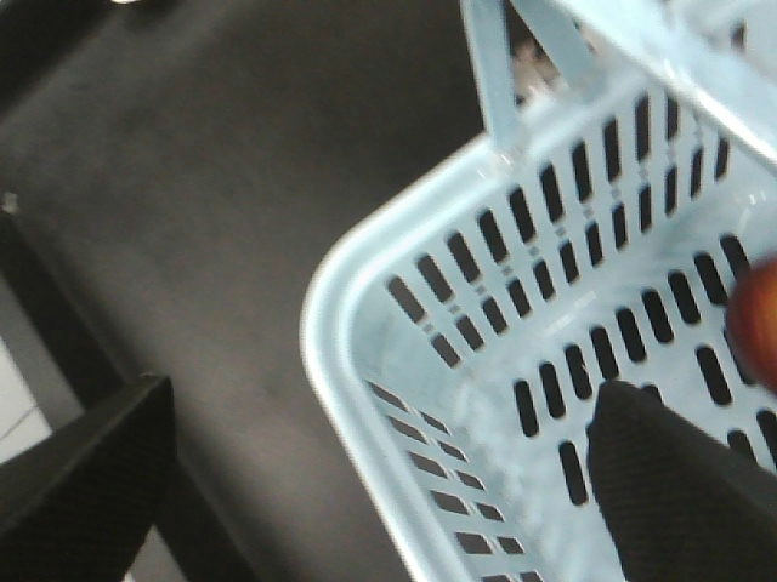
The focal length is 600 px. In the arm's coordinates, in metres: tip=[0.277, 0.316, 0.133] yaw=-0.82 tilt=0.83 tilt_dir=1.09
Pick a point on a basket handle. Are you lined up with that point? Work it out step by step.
Basket handle: at (551, 27)
Spot straight below the gripper: (527, 485)
Gap right in the image ≈ 0.039 m
Gap up in the image ≈ 0.122 m
Image right, in the arm's axes = (cos(yaw), sin(yaw)) = (cos(-0.82), sin(-0.82)) = (0.682, -0.731)
Image up, in the arm's axes = (-sin(yaw), cos(yaw)) = (0.731, 0.682)
Move = gap right × image right + gap up × image up = 0.039 × (0.682, -0.731) + 0.122 × (0.731, 0.682) = (0.116, 0.055) m
Target = tip + move = (0.277, 0.316) + (0.116, 0.055) = (0.393, 0.371) m
Length of the move = √(0.116² + 0.055²) = 0.128 m
Lined up (within 0.02 m)? 0.128 ≥ 0.02, so no
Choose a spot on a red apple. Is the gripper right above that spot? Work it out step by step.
Red apple: at (750, 315)
Spot straight below the gripper: (527, 485)
Gap right in the image ≈ 0.114 m
Gap up in the image ≈ 0.075 m
Image right, in the arm's axes = (cos(yaw), sin(yaw)) = (cos(-0.82), sin(-0.82)) = (0.682, -0.731)
Image up, in the arm's axes = (-sin(yaw), cos(yaw)) = (0.731, 0.682)
Move = gap right × image right + gap up × image up = 0.114 × (0.682, -0.731) + 0.075 × (0.731, 0.682) = (0.133, -0.032) m
Target = tip + move = (0.277, 0.316) + (0.133, -0.032) = (0.410, 0.284) m
Length of the move = √(0.133² + (-0.032)²) = 0.137 m
Lined up (within 0.02 m)? 0.137 ≥ 0.02, so no
